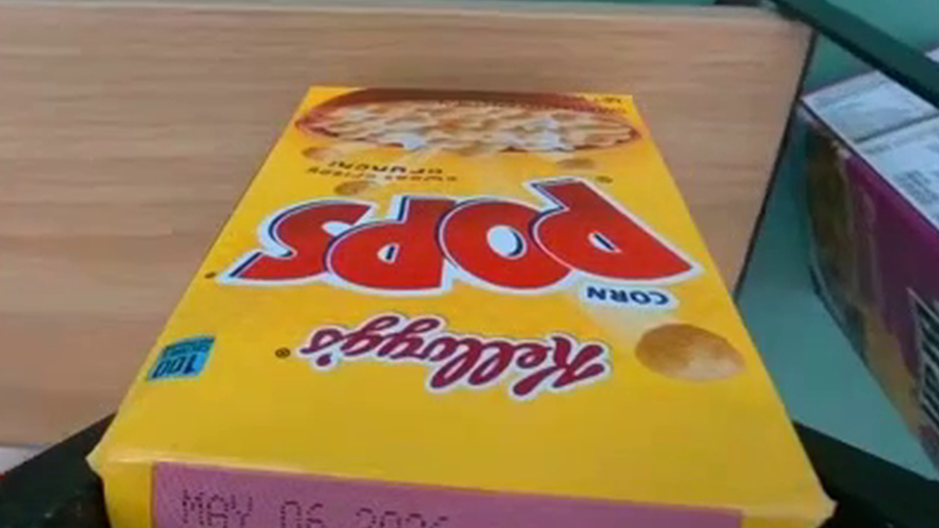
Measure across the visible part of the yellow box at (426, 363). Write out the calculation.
True size ≈ 7.4 cm
Edges: (151, 355), (764, 373)
Size in pixels = √((764 - 151)² + (373 - 355)²) = 613 px
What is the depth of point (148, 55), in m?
0.184
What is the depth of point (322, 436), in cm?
8.0
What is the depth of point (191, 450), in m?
0.077
